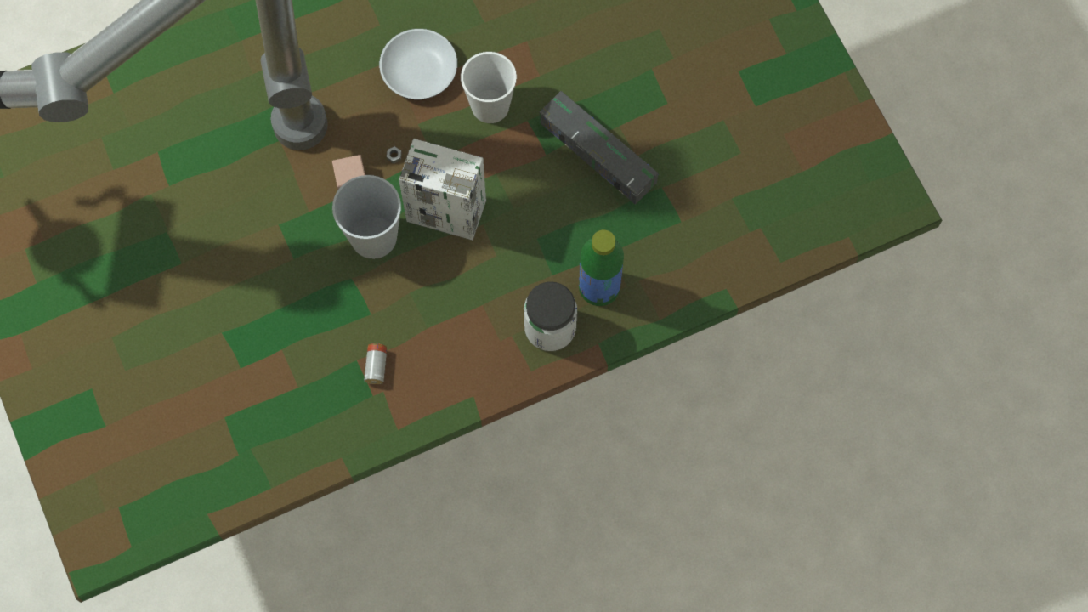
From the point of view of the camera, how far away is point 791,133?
2.61 m

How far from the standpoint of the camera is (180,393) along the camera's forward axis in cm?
248.2

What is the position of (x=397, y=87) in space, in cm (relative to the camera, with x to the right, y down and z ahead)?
(-20.9, -31.2, 261.6)

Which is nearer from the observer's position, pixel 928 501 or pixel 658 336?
pixel 658 336

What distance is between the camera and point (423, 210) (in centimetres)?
250.0

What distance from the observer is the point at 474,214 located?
2.50 meters

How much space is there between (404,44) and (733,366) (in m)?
1.00

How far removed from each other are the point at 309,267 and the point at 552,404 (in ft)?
2.83

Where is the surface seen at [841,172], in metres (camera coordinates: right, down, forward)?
(0.419, -0.187, 2.588)

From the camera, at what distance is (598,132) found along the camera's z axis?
2.57 m

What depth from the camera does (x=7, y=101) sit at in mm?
2197

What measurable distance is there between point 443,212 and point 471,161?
0.316ft

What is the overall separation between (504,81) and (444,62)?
0.338 feet

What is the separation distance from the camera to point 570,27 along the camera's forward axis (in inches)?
104.75

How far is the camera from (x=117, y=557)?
7.908 ft

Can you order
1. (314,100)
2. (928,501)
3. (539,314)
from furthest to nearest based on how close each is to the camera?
(928,501), (314,100), (539,314)

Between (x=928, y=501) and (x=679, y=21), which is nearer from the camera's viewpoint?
(x=679, y=21)
